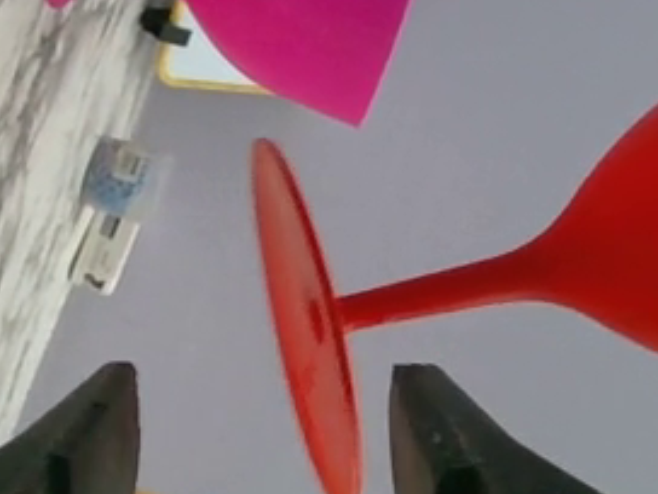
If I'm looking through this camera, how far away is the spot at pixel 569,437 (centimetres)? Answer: Roughly 86.7 centimetres from the viewpoint.
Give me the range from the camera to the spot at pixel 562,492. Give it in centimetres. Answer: About 9.1 centimetres from the camera.
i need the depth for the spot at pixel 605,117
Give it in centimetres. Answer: Roughly 91.0 centimetres from the viewpoint.
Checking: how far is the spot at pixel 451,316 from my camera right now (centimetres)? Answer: Looks like 87.0 centimetres.
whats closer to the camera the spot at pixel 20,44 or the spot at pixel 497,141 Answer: The spot at pixel 20,44 sits closer.
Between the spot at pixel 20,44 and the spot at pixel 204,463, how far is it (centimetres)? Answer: roughly 48.0 centimetres
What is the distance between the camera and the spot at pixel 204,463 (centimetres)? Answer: Around 83.1 centimetres.
